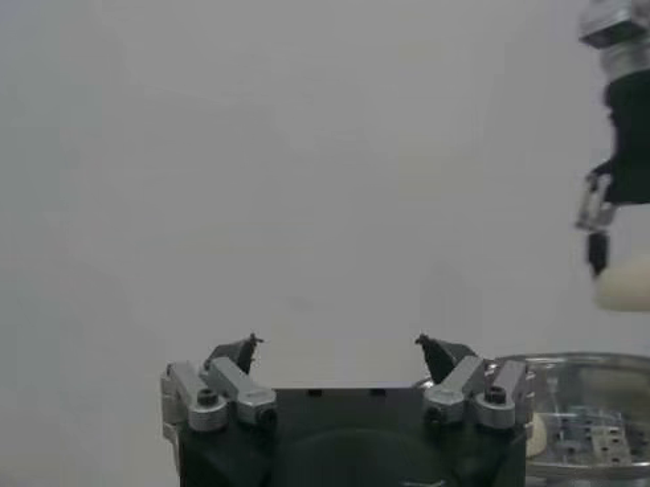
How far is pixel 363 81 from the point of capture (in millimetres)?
658

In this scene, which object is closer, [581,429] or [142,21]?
[581,429]

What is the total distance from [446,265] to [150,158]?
1.588 ft

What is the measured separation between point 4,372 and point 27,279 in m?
0.143

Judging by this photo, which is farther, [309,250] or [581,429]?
[309,250]

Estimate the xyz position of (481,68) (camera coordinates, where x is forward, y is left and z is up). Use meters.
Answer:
(0.676, -0.241, 0.271)

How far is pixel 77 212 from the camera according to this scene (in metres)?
0.633

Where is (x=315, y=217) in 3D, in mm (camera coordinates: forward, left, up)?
(669, 15, 39)

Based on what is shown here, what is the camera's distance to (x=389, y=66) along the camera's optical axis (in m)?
0.660

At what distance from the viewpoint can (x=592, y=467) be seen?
0.921 feet

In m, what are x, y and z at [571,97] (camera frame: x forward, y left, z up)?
(0.711, -0.399, 0.237)

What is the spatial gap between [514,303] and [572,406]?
22.7cm

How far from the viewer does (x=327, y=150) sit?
663 millimetres

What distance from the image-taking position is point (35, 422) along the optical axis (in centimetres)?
64.0

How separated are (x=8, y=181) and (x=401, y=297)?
24.10 inches

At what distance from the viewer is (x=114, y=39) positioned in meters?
0.615

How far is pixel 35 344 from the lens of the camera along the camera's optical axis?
63.6 cm

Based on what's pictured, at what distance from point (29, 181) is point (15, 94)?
4.92 inches

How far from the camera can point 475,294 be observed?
708 millimetres

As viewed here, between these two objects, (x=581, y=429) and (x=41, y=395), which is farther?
(x=41, y=395)

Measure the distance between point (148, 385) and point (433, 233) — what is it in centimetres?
50.0
